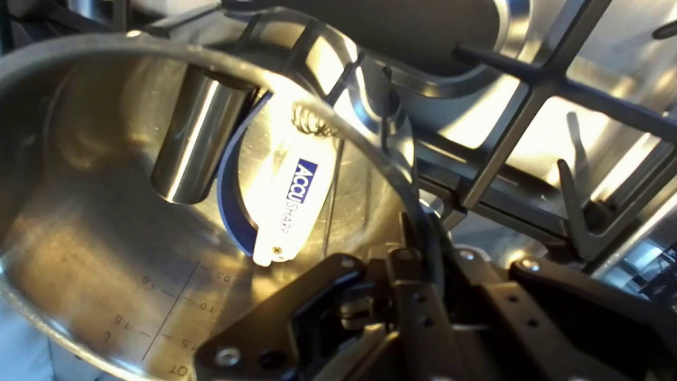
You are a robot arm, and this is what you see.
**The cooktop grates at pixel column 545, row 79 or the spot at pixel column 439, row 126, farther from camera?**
The spot at pixel column 439, row 126

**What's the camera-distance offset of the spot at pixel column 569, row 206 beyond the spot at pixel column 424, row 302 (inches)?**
Approximately 7.0 in

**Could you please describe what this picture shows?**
A black robotic gripper is at the rim of a metal pot on a stove with dark grates, and the pot holds a white and blue sharpener and a shiny metal cylinder.

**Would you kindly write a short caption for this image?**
A gripper reaches a steel pot with a few items inside on a stovetop.

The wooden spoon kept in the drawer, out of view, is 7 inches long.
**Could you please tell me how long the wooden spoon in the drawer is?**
7 inches long

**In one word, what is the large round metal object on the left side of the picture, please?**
Pot

